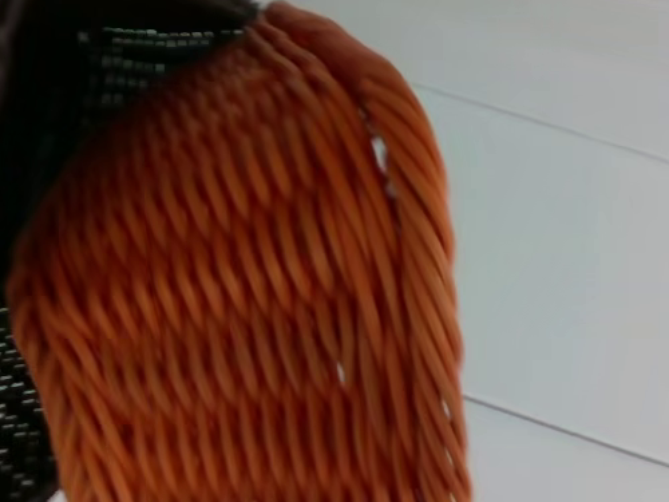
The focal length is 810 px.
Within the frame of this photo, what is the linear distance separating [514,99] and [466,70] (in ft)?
0.193

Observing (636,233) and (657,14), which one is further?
(657,14)

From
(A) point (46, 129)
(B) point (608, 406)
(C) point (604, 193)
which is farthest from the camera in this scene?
(C) point (604, 193)

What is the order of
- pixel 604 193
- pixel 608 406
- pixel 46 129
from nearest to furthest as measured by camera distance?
pixel 46 129 → pixel 608 406 → pixel 604 193

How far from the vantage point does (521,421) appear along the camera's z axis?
2.054 feet

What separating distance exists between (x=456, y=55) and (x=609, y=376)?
36.1 cm

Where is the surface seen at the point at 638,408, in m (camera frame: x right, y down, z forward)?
(0.231, 0.120, 0.626)

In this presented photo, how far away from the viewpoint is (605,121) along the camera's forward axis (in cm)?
78.0

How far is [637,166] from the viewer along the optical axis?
2.468 ft

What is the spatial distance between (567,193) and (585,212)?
24 millimetres

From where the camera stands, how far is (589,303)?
681 mm

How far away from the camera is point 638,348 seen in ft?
2.149

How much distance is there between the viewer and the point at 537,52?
32.32 inches

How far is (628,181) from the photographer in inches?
29.26

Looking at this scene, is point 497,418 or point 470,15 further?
point 470,15

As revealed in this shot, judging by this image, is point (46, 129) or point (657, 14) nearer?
point (46, 129)

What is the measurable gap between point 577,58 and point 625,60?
0.047m

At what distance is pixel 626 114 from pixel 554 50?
3.94 inches

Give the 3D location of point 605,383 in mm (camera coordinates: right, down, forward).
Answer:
(210, 102, 637)

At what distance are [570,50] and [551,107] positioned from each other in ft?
0.257

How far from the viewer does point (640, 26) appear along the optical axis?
0.837 metres

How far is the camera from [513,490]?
593mm

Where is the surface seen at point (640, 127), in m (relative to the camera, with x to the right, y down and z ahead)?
(0.290, -0.117, 0.776)
